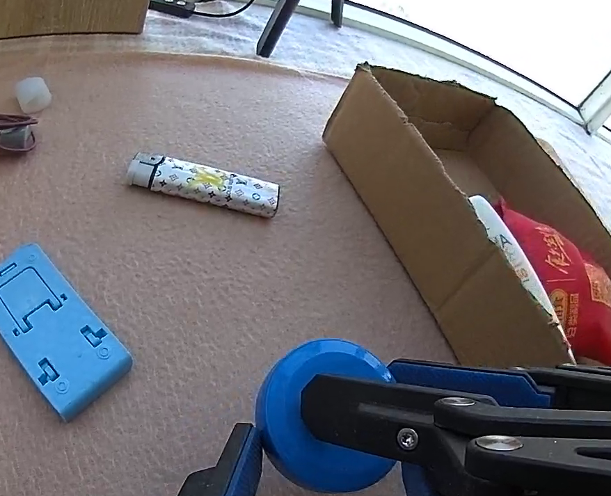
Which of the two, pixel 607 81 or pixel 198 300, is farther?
pixel 607 81

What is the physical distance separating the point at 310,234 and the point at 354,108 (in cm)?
9.2

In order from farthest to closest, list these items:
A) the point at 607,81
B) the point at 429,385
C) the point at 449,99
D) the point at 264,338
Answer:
the point at 607,81 → the point at 449,99 → the point at 264,338 → the point at 429,385

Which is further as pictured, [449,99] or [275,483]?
[449,99]

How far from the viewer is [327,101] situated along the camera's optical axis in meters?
0.349

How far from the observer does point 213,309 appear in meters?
0.185

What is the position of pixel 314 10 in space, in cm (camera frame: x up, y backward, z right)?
(31.4, -50.0, 0.6)

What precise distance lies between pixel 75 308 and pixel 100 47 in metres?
0.254

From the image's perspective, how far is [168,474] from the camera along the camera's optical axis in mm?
133

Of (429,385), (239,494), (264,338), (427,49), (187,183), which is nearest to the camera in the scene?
(239,494)

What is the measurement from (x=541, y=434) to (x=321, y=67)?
0.402 meters

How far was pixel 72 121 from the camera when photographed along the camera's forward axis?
23.1cm

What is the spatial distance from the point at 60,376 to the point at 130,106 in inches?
7.38

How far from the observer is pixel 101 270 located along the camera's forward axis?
0.579 ft

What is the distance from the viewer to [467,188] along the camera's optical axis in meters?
0.336

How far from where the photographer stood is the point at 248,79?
12.93 inches

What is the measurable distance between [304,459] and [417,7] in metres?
0.664

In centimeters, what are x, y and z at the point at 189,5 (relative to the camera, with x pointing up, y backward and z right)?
(25.7, -38.6, -12.1)

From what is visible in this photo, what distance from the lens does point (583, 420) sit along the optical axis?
0.060 metres

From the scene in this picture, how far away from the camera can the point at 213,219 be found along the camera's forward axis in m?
0.219

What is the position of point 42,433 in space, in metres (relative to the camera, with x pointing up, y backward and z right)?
(-0.062, -0.124, -0.098)

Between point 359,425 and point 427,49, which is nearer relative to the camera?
point 359,425

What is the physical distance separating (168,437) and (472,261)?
159 millimetres
